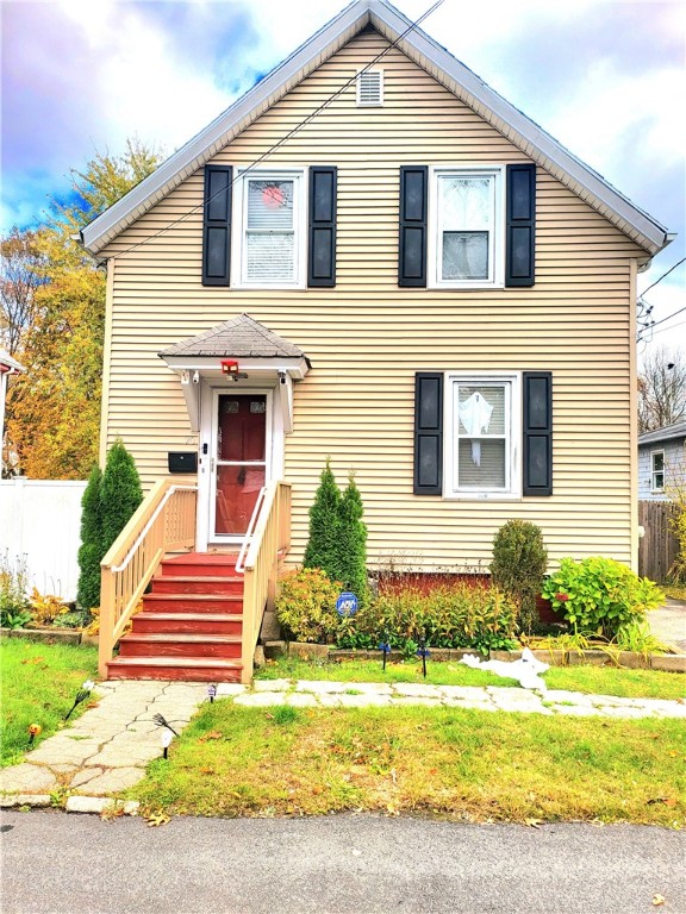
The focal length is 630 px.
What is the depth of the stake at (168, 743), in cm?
413.5
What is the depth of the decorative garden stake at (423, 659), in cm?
555.0
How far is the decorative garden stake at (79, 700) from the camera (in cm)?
480.2
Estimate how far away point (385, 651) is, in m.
6.10
